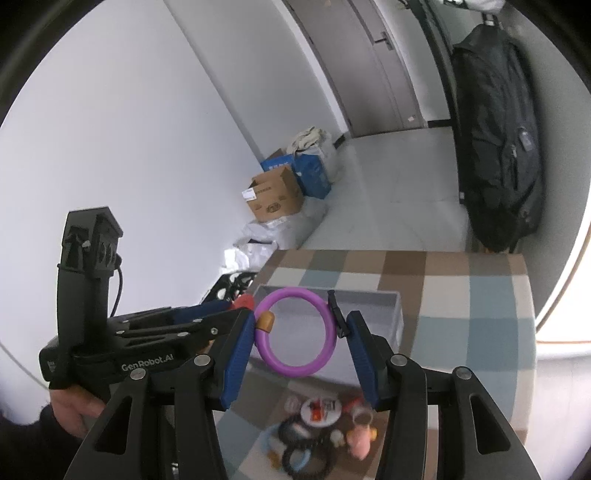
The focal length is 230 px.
Of the spot at [240, 136] and the white badge at [320, 408], is the latter farther from the camera? No
Give me the range from the camera to the spot at [320, 226]. Give it in millimeters. A rough figure will do. Spell it out. One thousand two hundred twenty-seven millimetres
Which has the larger depth value, the spot at [381, 188] or the spot at [376, 289]? The spot at [381, 188]
Let me know the depth of the spot at [425, 276]. Give it in millimeters. A rough figure will do. Spell it out. Two hundred sixty-six millimetres
